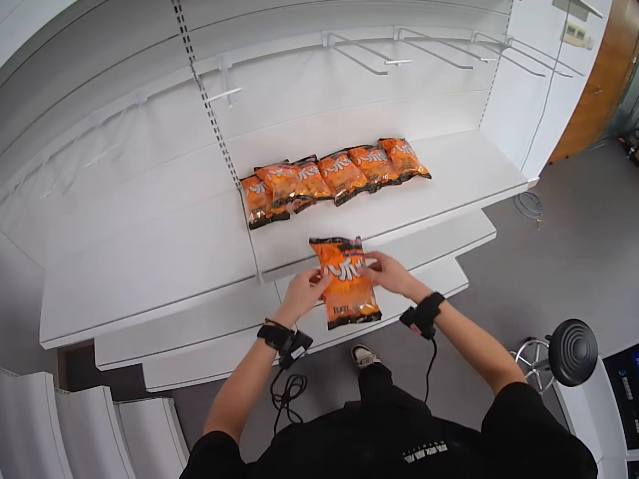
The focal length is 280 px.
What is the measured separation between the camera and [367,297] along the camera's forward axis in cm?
52.2

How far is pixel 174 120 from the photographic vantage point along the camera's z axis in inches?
21.04

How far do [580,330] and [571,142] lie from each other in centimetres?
151.9

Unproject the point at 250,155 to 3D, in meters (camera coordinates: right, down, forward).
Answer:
(-0.185, -0.221, 0.709)

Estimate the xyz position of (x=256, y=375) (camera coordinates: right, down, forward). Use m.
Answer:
(-0.096, 0.202, 0.380)

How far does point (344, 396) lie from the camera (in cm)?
106.7

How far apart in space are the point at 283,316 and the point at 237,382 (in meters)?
0.133

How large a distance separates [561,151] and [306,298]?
219.3 centimetres

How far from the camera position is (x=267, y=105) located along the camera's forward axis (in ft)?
2.031

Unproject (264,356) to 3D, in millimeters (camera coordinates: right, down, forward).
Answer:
(-84, 176, 396)

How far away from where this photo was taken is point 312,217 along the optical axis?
0.708 meters

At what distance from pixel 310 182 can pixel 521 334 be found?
132.1 centimetres

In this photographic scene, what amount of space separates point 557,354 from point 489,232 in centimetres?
56.3

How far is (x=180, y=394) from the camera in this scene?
116.1 cm

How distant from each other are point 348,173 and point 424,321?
1.380 feet

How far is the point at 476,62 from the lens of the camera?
0.611m

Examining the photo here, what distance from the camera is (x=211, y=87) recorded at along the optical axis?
512 mm

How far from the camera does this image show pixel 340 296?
52.2cm
